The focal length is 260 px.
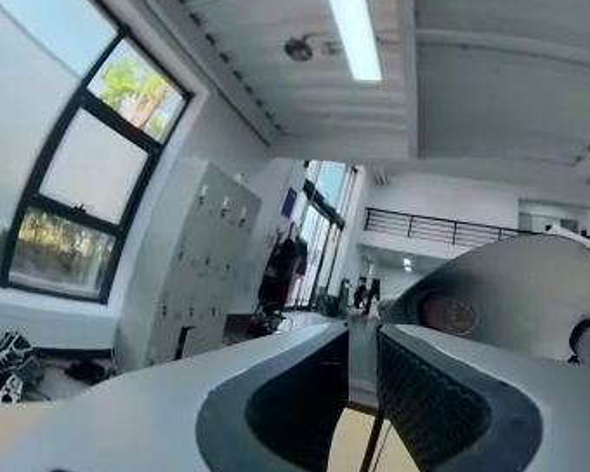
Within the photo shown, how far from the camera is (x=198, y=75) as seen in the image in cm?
217.8

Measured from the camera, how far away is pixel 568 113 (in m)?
1.233

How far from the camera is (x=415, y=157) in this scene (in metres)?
2.475

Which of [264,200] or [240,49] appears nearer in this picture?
[240,49]

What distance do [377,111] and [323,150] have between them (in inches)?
36.53

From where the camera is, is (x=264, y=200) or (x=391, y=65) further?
(x=264, y=200)

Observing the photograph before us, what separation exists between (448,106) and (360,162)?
124.5 cm

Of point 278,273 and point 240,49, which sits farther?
point 278,273

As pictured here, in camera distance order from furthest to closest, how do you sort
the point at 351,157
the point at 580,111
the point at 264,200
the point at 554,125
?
the point at 264,200, the point at 351,157, the point at 554,125, the point at 580,111

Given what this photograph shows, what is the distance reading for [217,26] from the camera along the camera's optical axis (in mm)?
1824

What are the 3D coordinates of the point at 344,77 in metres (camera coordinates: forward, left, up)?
(1.972, -0.374, 1.364)

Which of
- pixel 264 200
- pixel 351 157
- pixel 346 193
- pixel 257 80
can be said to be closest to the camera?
pixel 257 80

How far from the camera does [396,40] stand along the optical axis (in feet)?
4.637

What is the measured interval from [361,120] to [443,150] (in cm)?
97.1

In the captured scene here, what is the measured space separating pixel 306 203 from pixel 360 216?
110.6 cm

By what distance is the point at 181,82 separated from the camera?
2296mm

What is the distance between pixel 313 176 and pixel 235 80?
8.010 feet

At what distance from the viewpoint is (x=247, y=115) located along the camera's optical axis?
2.786 metres

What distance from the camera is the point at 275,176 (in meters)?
3.691

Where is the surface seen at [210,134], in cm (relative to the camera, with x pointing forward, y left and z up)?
(255.2, 87.8, 99.1)

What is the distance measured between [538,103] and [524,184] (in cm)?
100.6

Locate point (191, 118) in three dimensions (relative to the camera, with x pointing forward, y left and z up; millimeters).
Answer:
(2367, 1024, 1075)

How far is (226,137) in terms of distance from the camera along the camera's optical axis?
107.88 inches
